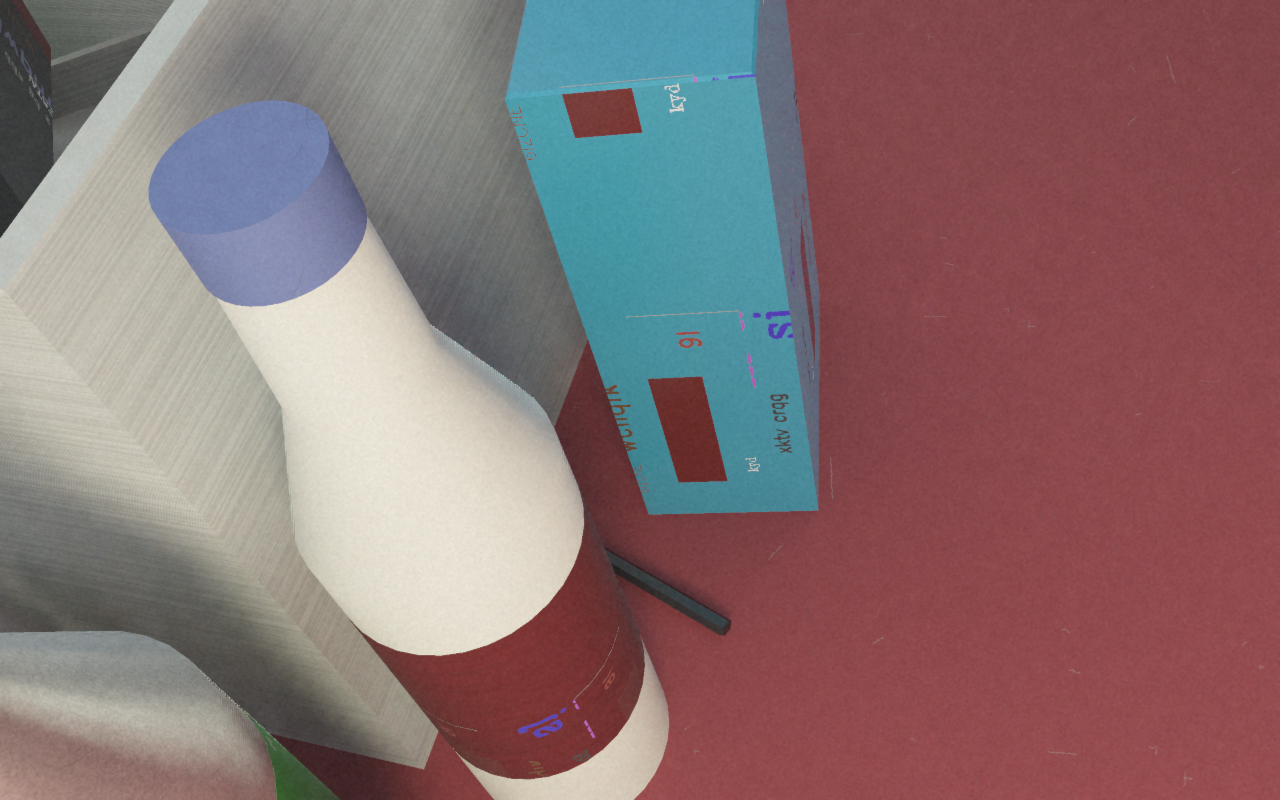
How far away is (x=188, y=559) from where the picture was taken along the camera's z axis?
0.296 meters

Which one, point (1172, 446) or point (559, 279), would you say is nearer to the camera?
point (1172, 446)

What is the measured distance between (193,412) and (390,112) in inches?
3.93

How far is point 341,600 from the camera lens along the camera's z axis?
0.886ft

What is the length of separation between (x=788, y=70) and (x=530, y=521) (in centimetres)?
16.9

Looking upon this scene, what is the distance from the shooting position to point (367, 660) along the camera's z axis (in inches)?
13.65

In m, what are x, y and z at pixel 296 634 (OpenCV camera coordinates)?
(-0.084, 0.058, 0.318)

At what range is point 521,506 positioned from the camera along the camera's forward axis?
0.261 meters

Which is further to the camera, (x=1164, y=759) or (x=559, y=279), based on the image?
(x=559, y=279)

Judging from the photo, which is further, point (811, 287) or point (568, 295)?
point (568, 295)

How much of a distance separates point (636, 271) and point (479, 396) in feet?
0.285

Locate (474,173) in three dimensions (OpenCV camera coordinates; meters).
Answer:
(-0.048, -0.065, 0.373)

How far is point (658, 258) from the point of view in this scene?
323 mm

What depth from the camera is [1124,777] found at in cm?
34.9

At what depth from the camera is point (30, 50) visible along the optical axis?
41.6 cm

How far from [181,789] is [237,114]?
0.115 m

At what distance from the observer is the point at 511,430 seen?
0.854 ft

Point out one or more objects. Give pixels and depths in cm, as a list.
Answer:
- box (683, 236): 31.6 cm
